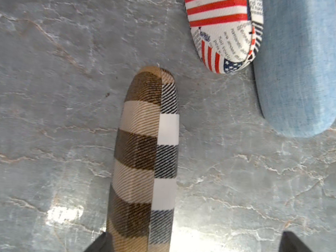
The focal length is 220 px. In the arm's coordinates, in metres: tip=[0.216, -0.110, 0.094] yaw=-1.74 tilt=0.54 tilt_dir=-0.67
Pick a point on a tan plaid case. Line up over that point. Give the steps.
Tan plaid case: at (144, 165)
Where the gripper would land: (177, 218)
Error right in the image ≈ -0.018 m
Error up in the image ≈ 0.029 m
Image right, in the arm's axes = (cos(yaw), sin(yaw)) = (cos(-1.74), sin(-1.74)) = (-0.168, -0.986)
Image up, in the arm's axes = (-sin(yaw), cos(yaw)) = (0.986, -0.168)
Move = error right × image right + error up × image up = -0.018 × (-0.168, -0.986) + 0.029 × (0.986, -0.168) = (0.032, 0.013) m
Goal = tip + move = (0.216, -0.110) + (0.032, 0.013) = (0.248, -0.097) m
Distance to move = √(0.032² + 0.013²) = 0.035 m
Lined up before moving (within 0.02 m)? 0.035 ≥ 0.02, so no
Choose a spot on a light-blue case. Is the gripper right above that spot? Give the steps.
Light-blue case: at (298, 47)
Where the gripper would land: (177, 218)
Error right in the image ≈ 0.080 m
Error up in the image ≈ 0.094 m
Image right, in the arm's axes = (cos(yaw), sin(yaw)) = (cos(-1.74), sin(-1.74)) = (-0.168, -0.986)
Image up, in the arm's axes = (-sin(yaw), cos(yaw)) = (0.986, -0.168)
Move = error right × image right + error up × image up = 0.080 × (-0.168, -0.986) + 0.094 × (0.986, -0.168) = (0.079, -0.095) m
Goal = tip + move = (0.216, -0.110) + (0.079, -0.095) = (0.295, -0.205) m
Distance to move = √(0.079² + (-0.095)²) = 0.124 m
Lined up (within 0.02 m)? 0.124 ≥ 0.02, so no
